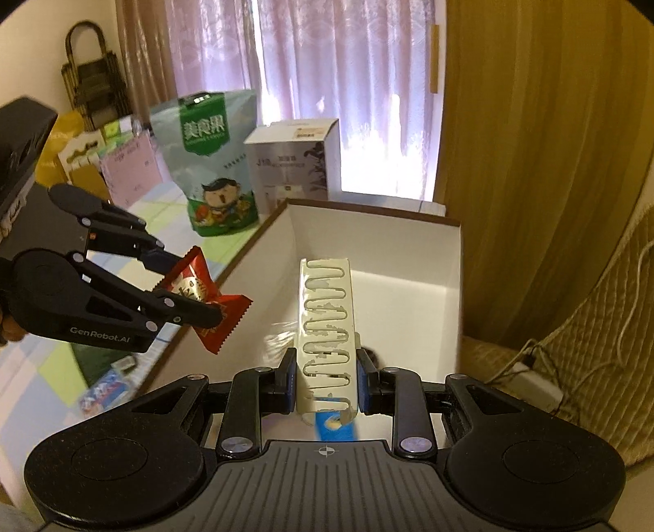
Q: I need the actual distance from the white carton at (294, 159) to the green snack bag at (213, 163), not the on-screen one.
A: 0.147 metres.
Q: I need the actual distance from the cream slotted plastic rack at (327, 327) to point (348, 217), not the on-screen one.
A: 0.288 metres.
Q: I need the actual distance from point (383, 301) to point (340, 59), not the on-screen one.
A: 1.211 metres.
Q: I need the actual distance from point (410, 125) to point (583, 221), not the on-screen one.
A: 0.917 metres.
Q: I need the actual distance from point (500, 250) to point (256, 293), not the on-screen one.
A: 0.542 metres.
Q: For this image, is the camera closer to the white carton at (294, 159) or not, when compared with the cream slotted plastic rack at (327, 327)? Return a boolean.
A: False
